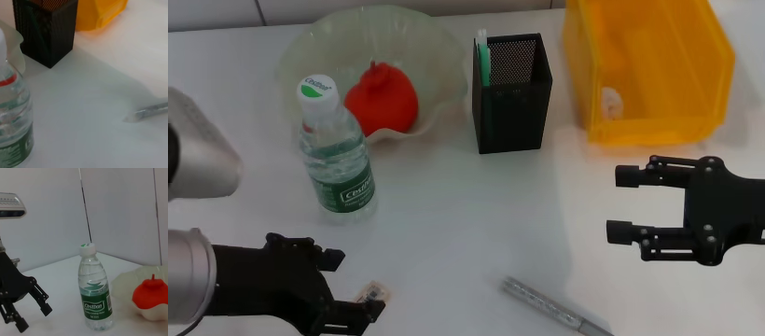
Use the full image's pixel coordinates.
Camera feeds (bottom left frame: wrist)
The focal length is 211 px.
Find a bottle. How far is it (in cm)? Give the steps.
Position in the image: (95, 294)
Endpoints: (79, 289), (108, 284)
Apparent size = √((108 − 79)² + (289 − 284)²) = 29 px
Actual size ≈ 5.9 cm
Depth = focal length × actual size ÷ apparent size = 211 × 5.9 ÷ 29 = 42.9 cm
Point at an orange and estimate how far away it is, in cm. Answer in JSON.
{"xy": [151, 295], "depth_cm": 43.7}
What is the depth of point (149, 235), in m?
0.69
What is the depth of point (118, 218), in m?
0.81
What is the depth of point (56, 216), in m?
0.95
